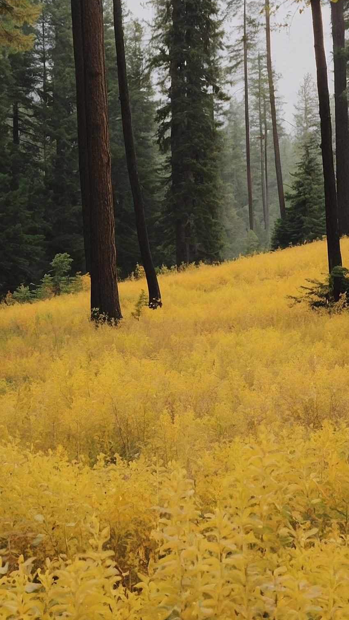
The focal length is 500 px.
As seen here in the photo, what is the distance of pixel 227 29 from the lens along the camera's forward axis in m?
33.4

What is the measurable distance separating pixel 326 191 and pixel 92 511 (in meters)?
8.18

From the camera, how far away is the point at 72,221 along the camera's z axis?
89.6 feet

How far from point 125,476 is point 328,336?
417 centimetres

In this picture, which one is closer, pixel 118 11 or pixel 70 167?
pixel 118 11

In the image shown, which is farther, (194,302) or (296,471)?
(194,302)

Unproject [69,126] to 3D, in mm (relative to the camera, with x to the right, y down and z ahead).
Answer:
(-6014, -10536, 28365)

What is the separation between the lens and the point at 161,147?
76.3ft

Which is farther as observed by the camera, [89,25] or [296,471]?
[89,25]

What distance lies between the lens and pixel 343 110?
1985cm

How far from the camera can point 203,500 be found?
10.5 feet

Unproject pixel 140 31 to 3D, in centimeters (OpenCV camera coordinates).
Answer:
(-224, -1858, 3293)

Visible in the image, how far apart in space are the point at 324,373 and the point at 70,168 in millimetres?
25945

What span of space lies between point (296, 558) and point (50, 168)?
28.5 meters

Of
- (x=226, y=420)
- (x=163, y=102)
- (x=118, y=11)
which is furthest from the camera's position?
(x=163, y=102)

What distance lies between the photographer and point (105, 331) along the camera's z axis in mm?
8930

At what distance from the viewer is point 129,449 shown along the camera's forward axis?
14.3 ft

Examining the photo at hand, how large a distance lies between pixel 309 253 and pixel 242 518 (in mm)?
15217

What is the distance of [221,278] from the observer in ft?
48.2

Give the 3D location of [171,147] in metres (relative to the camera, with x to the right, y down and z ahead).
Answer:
(-0.15, -7.61, 23.26)

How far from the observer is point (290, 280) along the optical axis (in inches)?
488

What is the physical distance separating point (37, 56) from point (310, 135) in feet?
74.3

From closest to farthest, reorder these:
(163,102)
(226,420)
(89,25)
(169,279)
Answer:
(226,420) < (89,25) < (169,279) < (163,102)
